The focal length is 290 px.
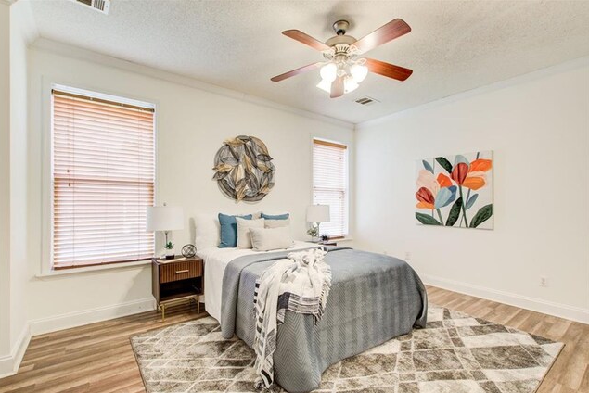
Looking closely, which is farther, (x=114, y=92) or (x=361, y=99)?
(x=361, y=99)

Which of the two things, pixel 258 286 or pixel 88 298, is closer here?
pixel 258 286

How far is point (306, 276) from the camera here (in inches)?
84.1

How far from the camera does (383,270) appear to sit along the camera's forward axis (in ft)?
8.43

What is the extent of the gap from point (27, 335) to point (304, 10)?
3.66 meters

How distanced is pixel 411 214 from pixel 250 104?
302 centimetres

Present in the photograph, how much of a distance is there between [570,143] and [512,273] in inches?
63.6

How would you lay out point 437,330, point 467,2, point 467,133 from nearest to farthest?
point 467,2 < point 437,330 < point 467,133

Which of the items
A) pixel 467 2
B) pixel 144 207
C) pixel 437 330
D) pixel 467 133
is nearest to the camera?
pixel 467 2

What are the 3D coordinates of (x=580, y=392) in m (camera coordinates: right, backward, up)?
(1.89, -1.90, -1.29)

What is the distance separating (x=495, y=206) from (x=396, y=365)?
2607 mm

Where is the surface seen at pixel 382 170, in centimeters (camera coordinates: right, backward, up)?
(155, -508, 47)

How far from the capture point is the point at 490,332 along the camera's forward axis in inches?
108

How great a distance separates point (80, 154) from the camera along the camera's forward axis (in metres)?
2.95

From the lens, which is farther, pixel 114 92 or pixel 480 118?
pixel 480 118

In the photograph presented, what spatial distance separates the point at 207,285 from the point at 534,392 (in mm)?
2829

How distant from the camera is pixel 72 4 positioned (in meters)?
2.24

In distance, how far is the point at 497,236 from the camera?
12.0 feet

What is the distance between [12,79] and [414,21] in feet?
10.3

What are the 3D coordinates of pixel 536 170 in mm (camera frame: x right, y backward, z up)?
(2820, -3358, 308)

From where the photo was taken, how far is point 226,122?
3.93 metres

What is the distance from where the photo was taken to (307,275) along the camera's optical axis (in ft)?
7.07

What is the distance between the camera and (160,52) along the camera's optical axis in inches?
115
